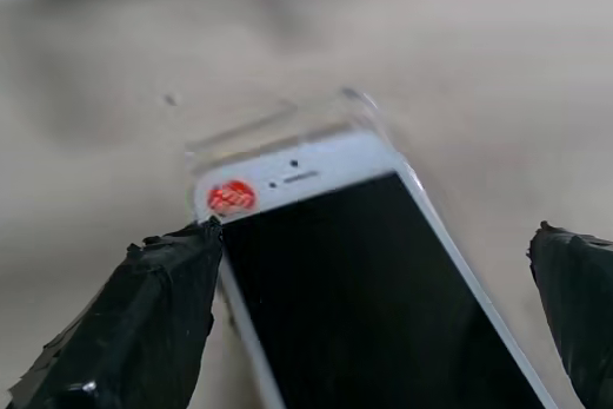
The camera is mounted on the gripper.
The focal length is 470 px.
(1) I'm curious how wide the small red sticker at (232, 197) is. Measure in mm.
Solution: 12 millimeters.
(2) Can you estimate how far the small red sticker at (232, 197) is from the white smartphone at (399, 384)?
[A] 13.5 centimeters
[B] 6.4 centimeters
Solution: B
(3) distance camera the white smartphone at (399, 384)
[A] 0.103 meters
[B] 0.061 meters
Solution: A
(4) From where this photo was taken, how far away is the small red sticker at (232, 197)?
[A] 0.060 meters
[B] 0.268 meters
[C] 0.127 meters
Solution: C
